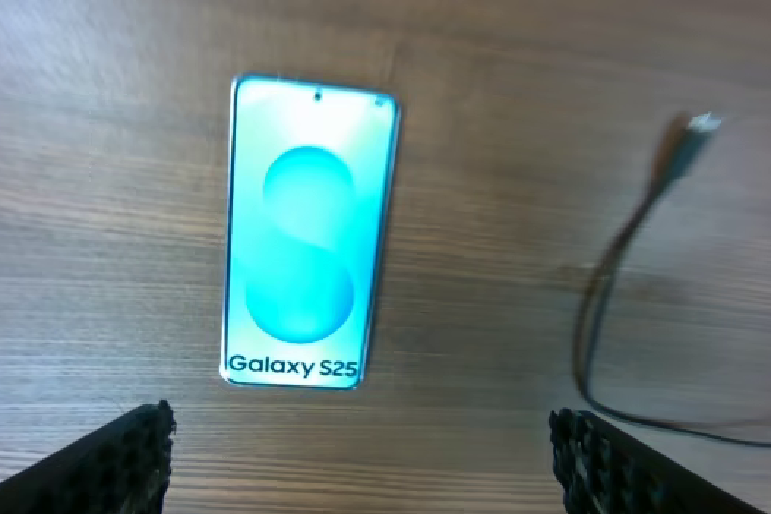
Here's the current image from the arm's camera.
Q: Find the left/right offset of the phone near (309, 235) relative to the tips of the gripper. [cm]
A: Roughly 2.7 cm to the left for the phone near (309, 235).
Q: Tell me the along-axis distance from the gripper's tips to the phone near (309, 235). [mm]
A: 128 mm more.
